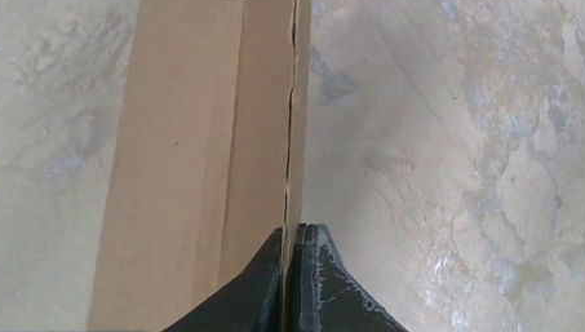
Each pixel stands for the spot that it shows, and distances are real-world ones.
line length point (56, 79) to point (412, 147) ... 23 cm
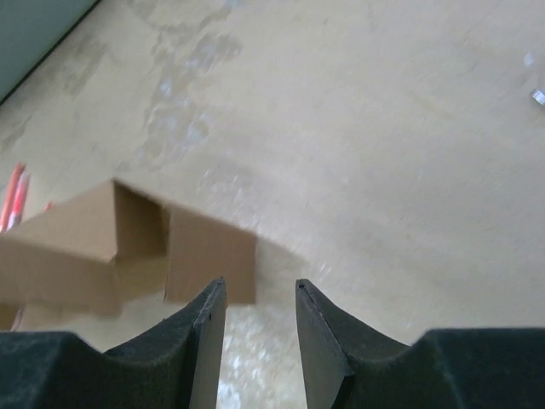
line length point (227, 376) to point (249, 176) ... 14 cm
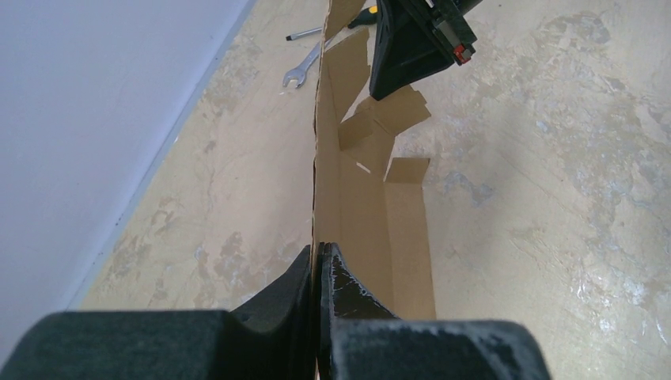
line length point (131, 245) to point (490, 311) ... 48 cm
